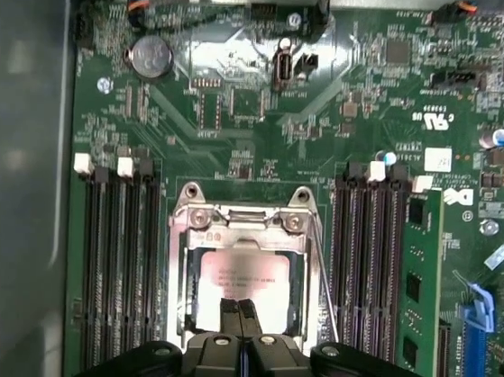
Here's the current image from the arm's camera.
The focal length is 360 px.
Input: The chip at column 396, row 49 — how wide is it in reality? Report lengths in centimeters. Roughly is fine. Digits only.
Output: 1
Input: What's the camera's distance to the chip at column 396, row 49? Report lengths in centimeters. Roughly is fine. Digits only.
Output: 18
